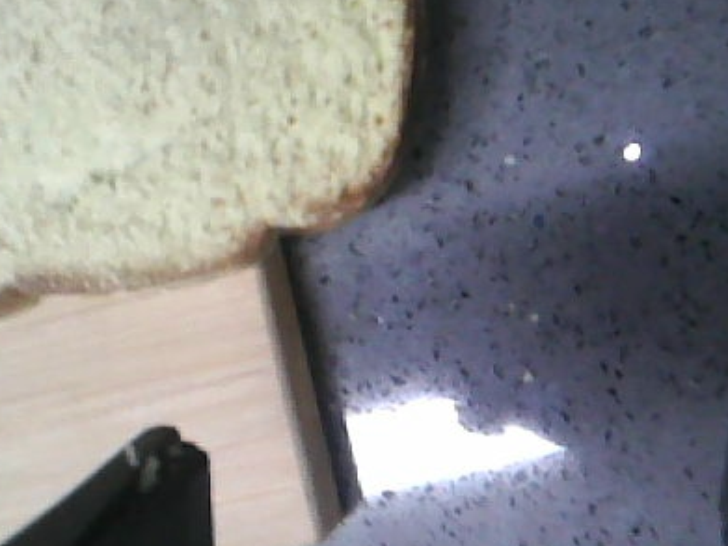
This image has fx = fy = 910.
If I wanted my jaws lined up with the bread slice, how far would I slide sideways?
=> 7.0 cm to the left.
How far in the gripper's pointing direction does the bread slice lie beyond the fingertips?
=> 10.3 cm.
